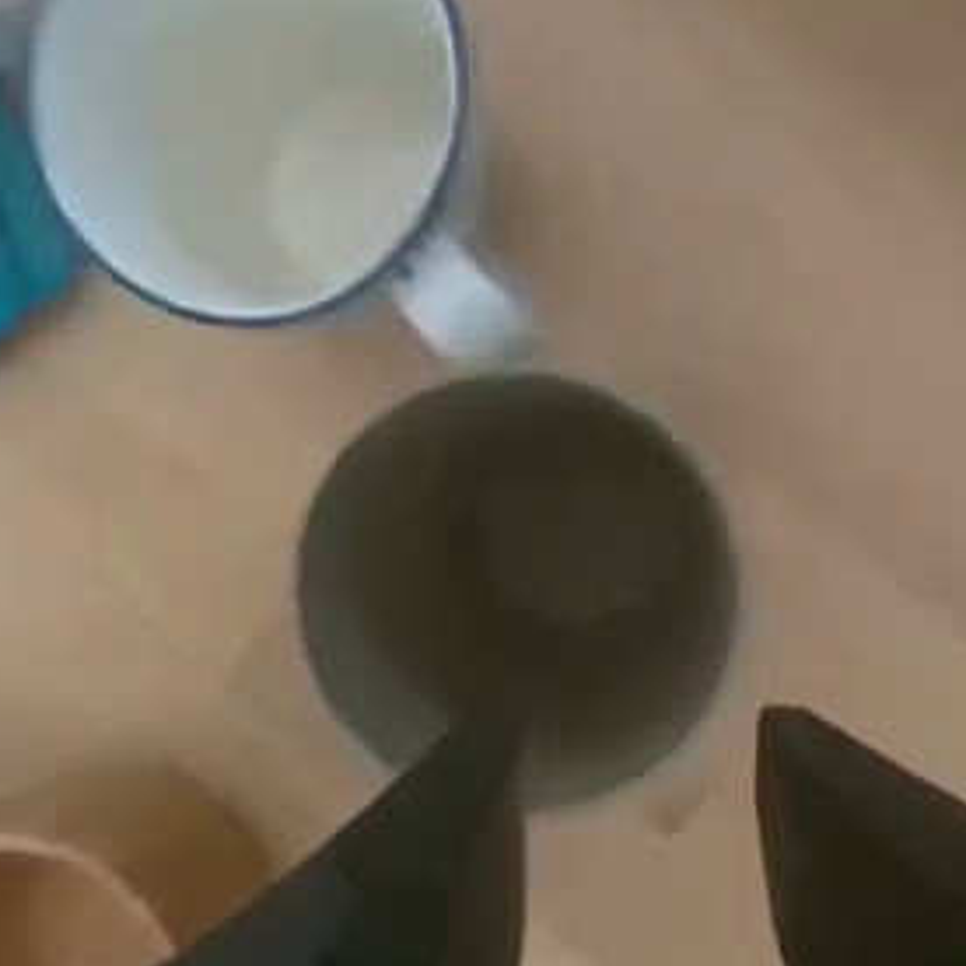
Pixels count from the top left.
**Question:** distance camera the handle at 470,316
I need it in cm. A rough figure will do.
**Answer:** 22cm or so.

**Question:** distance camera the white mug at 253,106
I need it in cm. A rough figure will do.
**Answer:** 21cm or so.

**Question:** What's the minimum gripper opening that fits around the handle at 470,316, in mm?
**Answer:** Something like 18mm.

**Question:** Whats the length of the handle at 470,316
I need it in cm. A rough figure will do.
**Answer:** My estimate is 3cm.

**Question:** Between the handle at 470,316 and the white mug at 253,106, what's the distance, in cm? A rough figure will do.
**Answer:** ~6cm

